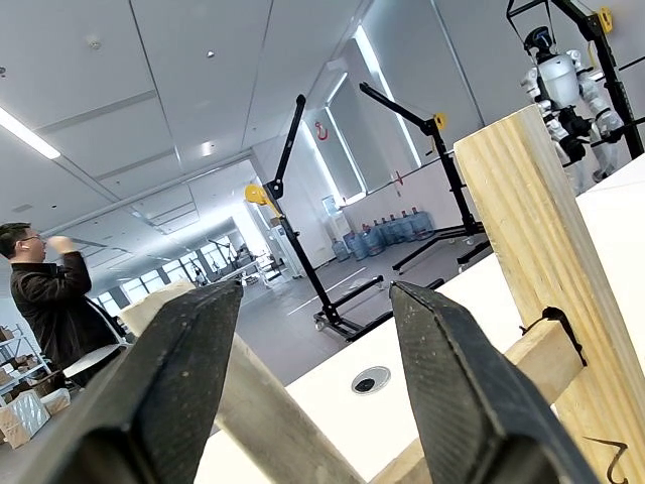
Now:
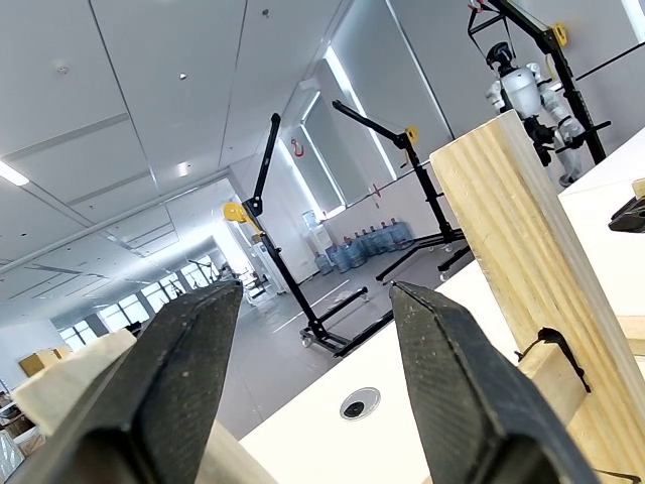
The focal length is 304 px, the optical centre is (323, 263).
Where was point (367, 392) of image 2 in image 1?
[377, 371]
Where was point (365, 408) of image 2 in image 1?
[375, 385]
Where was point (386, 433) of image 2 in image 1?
[394, 408]
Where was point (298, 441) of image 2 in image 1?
[310, 411]
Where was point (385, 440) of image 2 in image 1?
[393, 414]
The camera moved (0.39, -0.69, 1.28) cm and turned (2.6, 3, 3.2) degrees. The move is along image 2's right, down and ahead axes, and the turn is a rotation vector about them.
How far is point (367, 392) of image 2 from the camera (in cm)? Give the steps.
Match in image 1: (377, 371)
Lens distortion: small
With the camera's turn undone = (377, 371) rotated by (-2.6, -3, -3.2) degrees = (368, 383)
Disparity in y = 383 - 392 = -9 px, too small to triangulate
Depth by eye ~ 40.1 cm
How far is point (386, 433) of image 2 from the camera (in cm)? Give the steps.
Match in image 1: (394, 408)
Lens distortion: small
With the camera's turn undone = (394, 408) rotated by (-2.6, -3, -3.2) degrees = (387, 420)
Disparity in y = 420 - 433 = -13 px
Pixels from centre = 420 - 263 = 157 px
Depth = (focal length * move down - pixels from centre * move ahead) / disparity = (304 * (-0.69) - 157 * 1.28) / (-13) = (-209.76 - 200.96) / (-13) = -410.72 / (-13) = 31.6 cm
